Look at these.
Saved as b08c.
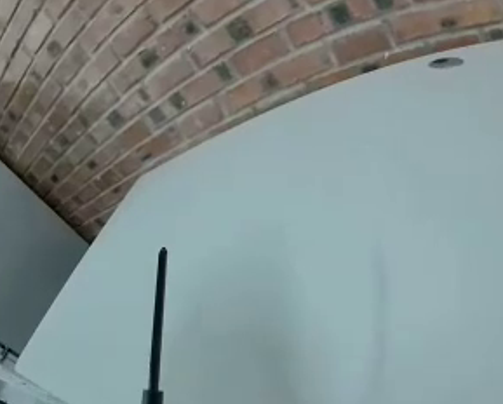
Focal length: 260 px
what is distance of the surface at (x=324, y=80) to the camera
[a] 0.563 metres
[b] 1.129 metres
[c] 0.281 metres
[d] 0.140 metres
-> [a] 0.563 metres
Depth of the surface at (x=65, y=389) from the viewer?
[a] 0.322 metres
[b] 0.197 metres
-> [b] 0.197 metres
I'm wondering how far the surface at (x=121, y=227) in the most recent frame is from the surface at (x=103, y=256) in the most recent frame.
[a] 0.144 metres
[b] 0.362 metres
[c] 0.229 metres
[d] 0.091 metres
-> [d] 0.091 metres
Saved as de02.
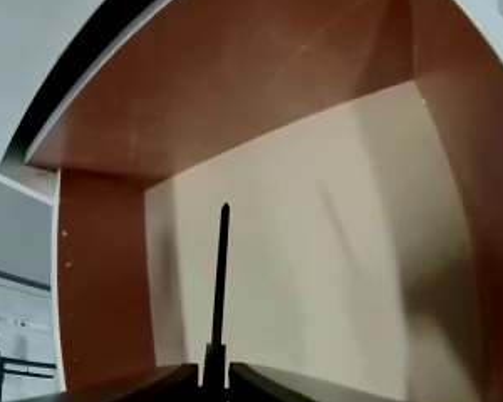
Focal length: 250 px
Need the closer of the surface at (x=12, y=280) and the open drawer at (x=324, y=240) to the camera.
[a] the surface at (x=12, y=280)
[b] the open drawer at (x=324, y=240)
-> [b] the open drawer at (x=324, y=240)
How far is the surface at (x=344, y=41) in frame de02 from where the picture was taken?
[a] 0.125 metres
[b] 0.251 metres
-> [a] 0.125 metres
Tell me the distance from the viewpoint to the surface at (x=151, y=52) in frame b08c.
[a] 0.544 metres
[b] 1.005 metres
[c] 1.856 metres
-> [a] 0.544 metres
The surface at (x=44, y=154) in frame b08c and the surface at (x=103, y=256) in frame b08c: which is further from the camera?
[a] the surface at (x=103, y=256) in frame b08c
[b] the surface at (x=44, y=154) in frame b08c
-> [b] the surface at (x=44, y=154) in frame b08c
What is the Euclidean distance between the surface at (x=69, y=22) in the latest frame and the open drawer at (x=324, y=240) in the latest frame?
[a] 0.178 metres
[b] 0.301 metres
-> [a] 0.178 metres
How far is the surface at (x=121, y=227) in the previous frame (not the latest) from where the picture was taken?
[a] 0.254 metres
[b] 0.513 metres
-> [b] 0.513 metres
